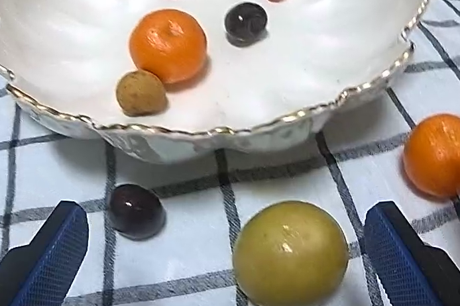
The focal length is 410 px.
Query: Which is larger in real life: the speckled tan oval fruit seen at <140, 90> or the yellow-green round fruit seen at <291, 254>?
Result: the yellow-green round fruit
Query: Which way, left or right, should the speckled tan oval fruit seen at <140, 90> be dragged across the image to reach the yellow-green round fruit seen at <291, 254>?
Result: right
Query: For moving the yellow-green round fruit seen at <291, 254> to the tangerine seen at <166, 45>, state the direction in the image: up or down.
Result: up
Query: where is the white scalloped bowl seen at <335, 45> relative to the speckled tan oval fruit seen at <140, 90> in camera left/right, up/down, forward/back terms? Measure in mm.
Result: right: 121 millimetres, up: 31 millimetres, forward: 46 millimetres
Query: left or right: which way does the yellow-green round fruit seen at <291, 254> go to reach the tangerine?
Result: left
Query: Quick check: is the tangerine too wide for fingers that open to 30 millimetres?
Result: yes
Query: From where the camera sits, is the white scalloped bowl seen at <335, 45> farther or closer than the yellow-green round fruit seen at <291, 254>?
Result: farther
